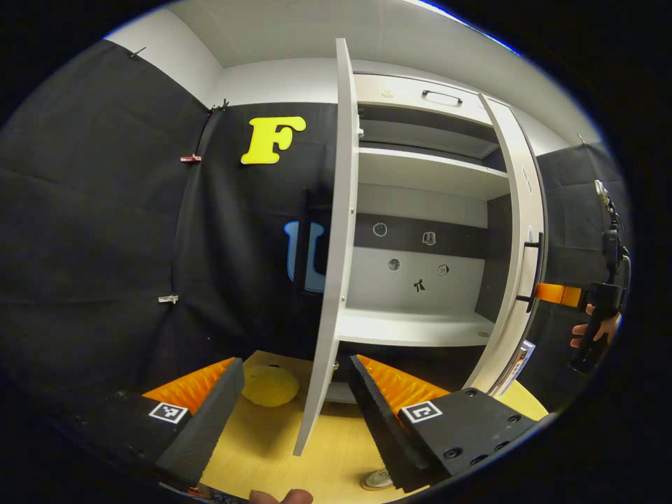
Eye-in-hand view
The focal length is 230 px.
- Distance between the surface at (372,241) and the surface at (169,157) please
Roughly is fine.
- ~91 cm
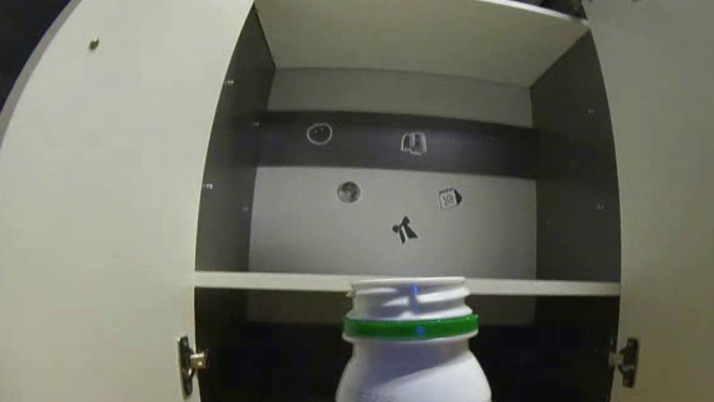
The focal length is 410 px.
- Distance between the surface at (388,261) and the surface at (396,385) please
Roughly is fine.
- ~57 cm
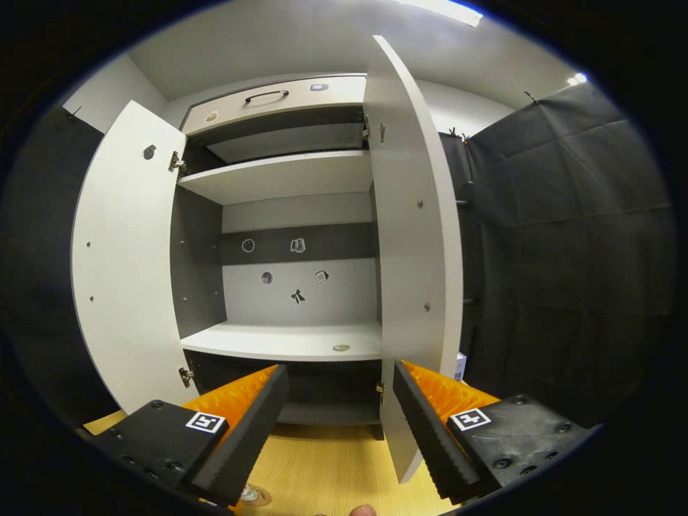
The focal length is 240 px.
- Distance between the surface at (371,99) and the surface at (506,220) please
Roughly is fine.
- ~91 cm
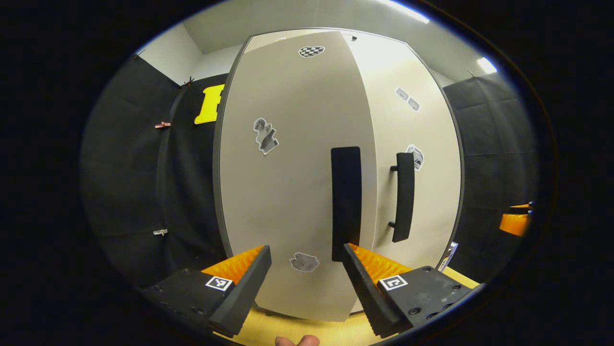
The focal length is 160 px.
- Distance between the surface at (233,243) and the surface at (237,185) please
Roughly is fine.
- ~13 cm
